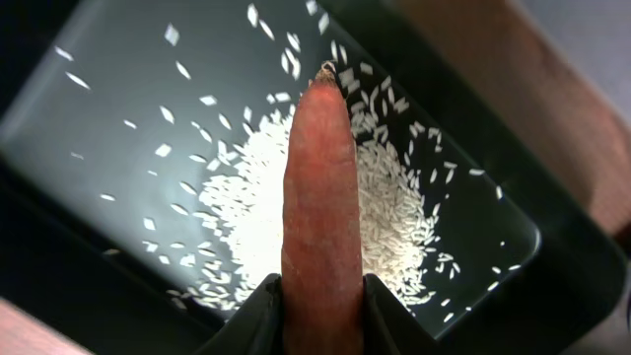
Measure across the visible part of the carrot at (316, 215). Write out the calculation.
Real span: about 2.0 cm
Edges: (283, 215), (358, 215)
Span in pixels = 358 - 283 = 75 px
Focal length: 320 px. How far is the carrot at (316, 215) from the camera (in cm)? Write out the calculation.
Depth = focal length * real span / span in pixels = 320 * 2.0 / 75 = 8.5 cm
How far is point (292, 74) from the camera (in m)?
0.147
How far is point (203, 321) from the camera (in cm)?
18.0
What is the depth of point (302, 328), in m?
0.078
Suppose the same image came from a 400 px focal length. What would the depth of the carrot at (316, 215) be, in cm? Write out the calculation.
Depth = focal length * real span / span in pixels = 400 * 2.0 / 75 = 10.7 cm
